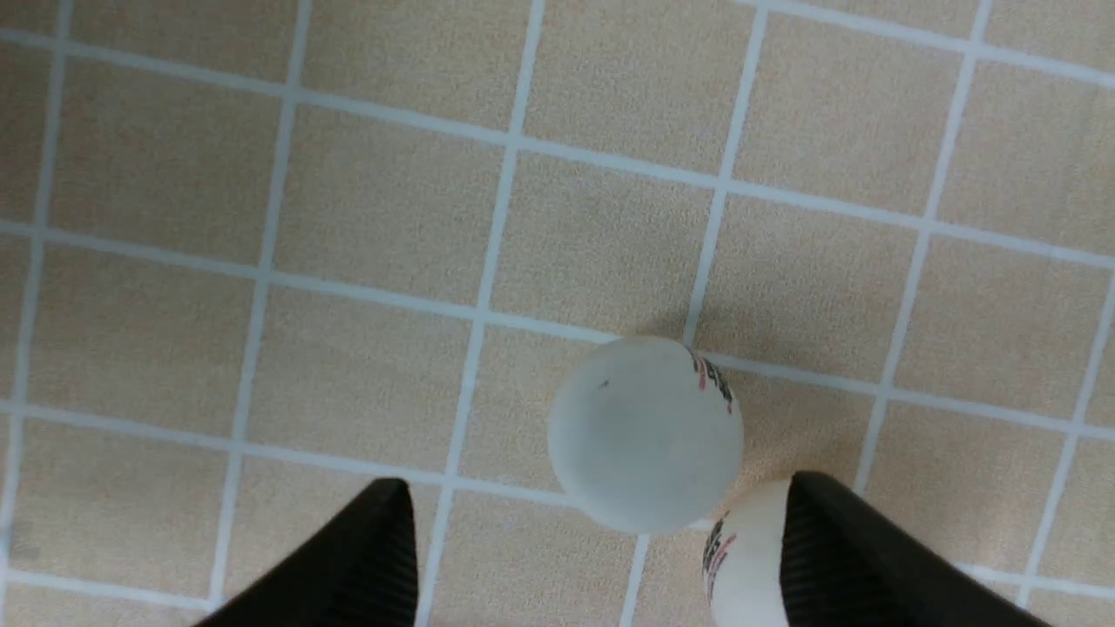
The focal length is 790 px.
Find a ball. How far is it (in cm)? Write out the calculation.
Pixel: (645, 428)
Endpoints: (645, 336), (645, 532)
Apparent span = 532 - 336 = 196 px
Actual span ≈ 3.8 cm
Distance from the camera = focal length · actual span / apparent span = 790 · 3.8 / 196 = 15.3 cm
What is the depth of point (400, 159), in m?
0.171
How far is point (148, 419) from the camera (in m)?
0.176
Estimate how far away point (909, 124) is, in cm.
17.6
